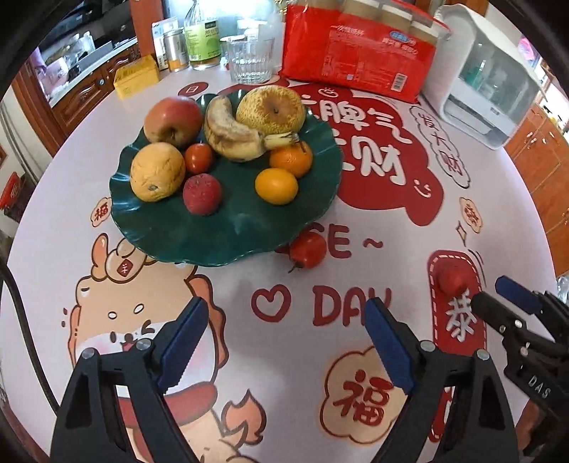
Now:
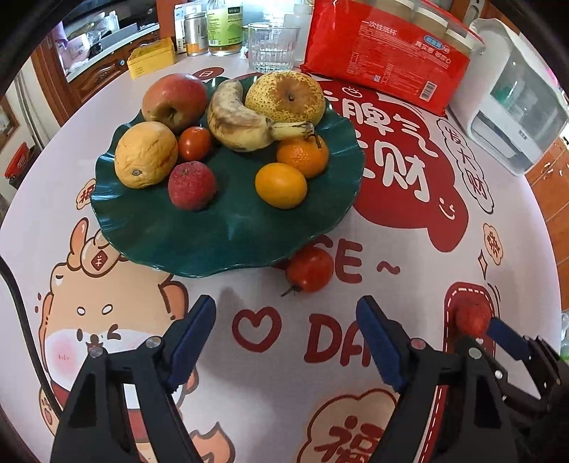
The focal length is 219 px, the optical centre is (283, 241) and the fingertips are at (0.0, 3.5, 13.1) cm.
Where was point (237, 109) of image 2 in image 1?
[231, 125]
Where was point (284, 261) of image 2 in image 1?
[285, 246]
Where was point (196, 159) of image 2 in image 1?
[202, 171]
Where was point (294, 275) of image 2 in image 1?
[295, 256]
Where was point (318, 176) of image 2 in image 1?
[305, 175]
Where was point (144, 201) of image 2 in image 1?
[162, 211]
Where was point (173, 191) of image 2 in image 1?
[189, 200]
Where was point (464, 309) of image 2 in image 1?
[445, 272]
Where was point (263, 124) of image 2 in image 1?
[257, 138]
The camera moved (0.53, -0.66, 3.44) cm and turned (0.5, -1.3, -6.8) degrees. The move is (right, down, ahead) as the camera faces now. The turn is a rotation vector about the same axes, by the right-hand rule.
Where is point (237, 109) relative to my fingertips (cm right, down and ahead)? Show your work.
Same point in image 1: (231, 125)
Lens distortion: too large to triangulate
Estimated depth ≈ 14.6 cm
Right of the camera ≈ -3.6 cm
Down from the camera ≈ -10.3 cm
Offset = (right, down, depth) − fingertips = (-3.6, -10.3, 14.6) − (0.0, 3.5, 13.1) = (-3.6, -13.8, 1.5) cm
Would closing now pinch that exact spot? no
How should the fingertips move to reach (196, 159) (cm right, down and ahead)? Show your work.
Same point in image 1: (202, 171)
Lens distortion: too large to triangulate
Estimated depth ≈ 15.5 cm
Right of the camera ≈ -6.9 cm
Down from the camera ≈ -6.5 cm
Offset = (right, down, depth) − fingertips = (-6.9, -6.5, 15.5) − (0.0, 3.5, 13.1) = (-6.9, -10.0, 2.4) cm
Would closing now pinch that exact spot? no
